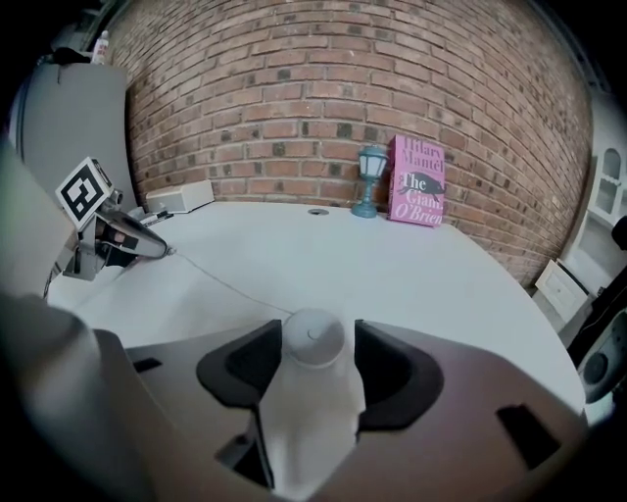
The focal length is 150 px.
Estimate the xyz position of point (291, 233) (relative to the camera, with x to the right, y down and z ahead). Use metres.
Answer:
(-0.051, -0.031, 0.284)

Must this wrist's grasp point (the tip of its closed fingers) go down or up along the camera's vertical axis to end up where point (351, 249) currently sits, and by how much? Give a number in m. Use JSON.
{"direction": "up", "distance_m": 0.053}

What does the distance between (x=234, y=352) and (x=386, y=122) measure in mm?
542

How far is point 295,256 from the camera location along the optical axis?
8.75 inches

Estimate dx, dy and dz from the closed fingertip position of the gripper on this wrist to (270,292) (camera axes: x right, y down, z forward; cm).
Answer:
(-4.6, -0.4, 5.4)

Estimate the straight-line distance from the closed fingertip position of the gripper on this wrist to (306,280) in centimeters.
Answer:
7.5

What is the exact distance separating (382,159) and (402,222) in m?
0.172

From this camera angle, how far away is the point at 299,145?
0.382 meters

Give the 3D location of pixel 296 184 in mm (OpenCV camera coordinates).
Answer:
(-67, -207, 447)

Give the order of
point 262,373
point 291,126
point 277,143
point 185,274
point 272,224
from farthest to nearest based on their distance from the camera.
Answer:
point 277,143 > point 291,126 > point 272,224 > point 185,274 > point 262,373

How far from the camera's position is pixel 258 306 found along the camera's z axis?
144mm

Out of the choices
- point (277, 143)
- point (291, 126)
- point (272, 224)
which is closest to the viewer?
point (272, 224)

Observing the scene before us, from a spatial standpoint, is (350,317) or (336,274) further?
(336,274)

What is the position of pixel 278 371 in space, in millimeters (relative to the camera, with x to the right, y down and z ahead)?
(-30, 93, 93)

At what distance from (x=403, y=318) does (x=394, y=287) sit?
45 millimetres

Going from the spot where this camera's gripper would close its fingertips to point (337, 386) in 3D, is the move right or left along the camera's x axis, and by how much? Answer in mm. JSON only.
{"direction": "right", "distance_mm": 22}

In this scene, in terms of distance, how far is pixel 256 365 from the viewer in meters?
0.075

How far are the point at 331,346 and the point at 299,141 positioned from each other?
48.2 centimetres

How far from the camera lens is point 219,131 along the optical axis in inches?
14.11

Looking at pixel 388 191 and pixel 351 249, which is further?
pixel 388 191

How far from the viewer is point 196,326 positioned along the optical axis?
0.375 feet

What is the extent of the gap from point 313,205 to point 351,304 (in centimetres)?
36.9

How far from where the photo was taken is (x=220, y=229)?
0.291 meters

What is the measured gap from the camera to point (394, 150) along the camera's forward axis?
33.1 cm

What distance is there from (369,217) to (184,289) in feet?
1.357

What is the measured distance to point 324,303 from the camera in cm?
15.2

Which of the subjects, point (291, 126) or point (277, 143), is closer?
point (291, 126)
